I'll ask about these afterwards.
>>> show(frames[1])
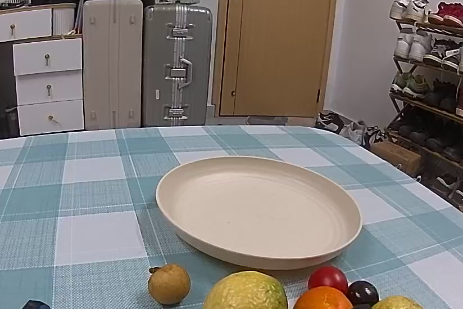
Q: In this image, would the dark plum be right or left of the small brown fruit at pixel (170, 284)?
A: right
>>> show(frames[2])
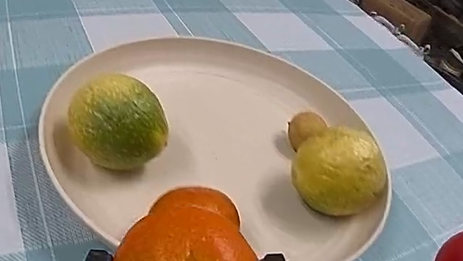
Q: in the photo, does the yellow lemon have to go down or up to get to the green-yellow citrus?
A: up
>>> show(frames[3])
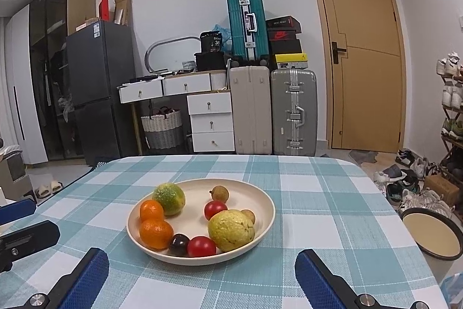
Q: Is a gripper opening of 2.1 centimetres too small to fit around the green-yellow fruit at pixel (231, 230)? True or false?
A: true
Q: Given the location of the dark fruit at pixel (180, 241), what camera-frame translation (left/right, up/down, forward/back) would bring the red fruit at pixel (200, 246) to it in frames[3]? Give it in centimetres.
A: 2.7 centimetres left; 0.2 centimetres up; 1.7 centimetres forward
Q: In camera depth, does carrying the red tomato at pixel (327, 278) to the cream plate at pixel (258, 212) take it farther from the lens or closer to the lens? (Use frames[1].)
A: farther
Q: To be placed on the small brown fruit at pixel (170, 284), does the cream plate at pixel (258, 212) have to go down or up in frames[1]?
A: down
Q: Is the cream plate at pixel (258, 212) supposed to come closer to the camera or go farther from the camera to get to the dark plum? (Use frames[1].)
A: closer
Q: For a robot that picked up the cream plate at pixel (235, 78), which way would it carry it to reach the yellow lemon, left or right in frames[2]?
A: right
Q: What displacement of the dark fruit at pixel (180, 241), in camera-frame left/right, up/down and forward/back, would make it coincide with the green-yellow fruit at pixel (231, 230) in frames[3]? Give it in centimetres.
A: 6.4 centimetres right; 1.8 centimetres up; 2.3 centimetres back
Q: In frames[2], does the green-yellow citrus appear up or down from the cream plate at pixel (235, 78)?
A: down
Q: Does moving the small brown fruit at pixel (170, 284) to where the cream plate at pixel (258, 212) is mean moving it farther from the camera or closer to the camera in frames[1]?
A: farther
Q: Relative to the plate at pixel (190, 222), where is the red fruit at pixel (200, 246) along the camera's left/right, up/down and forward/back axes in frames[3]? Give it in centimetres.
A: 1.7 centimetres right; 1.4 centimetres down; 9.6 centimetres back
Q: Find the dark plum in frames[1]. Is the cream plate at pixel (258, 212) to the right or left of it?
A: left
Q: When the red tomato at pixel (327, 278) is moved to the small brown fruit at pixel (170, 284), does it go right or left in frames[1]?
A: left
